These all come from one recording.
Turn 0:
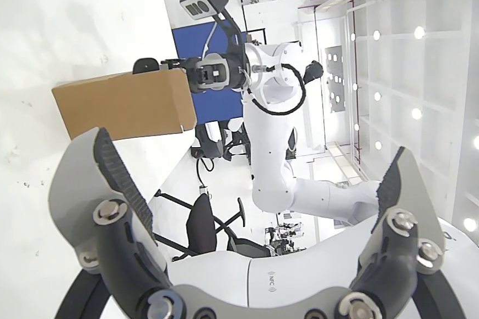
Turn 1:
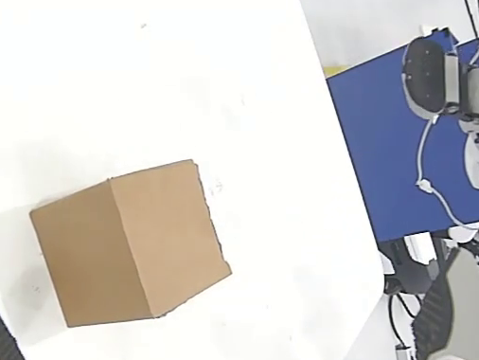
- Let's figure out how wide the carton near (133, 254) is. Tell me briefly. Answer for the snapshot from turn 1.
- Best guess: 11 centimeters.
